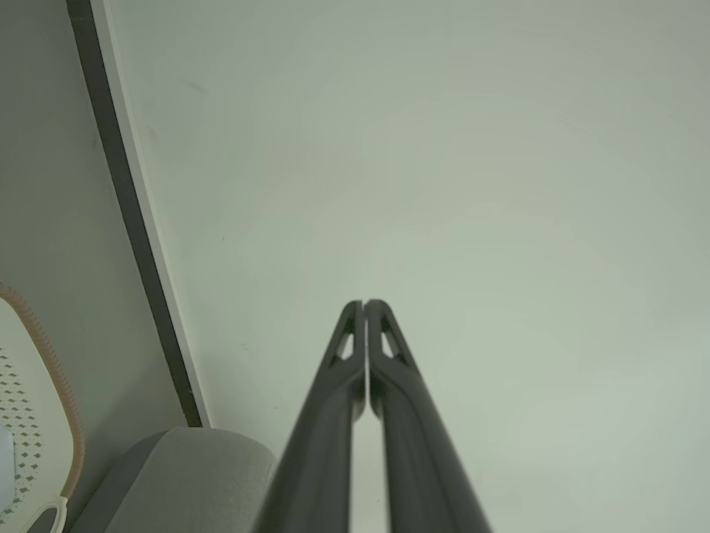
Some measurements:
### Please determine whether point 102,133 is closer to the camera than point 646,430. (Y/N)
Y.

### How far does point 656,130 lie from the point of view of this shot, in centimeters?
60.7 centimeters.

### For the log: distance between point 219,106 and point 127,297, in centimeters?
42.8 centimeters.

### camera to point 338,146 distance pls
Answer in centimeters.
65.0 centimeters.

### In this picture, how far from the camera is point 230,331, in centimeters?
83.7 centimeters.

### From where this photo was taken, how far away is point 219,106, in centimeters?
62.9 centimeters.

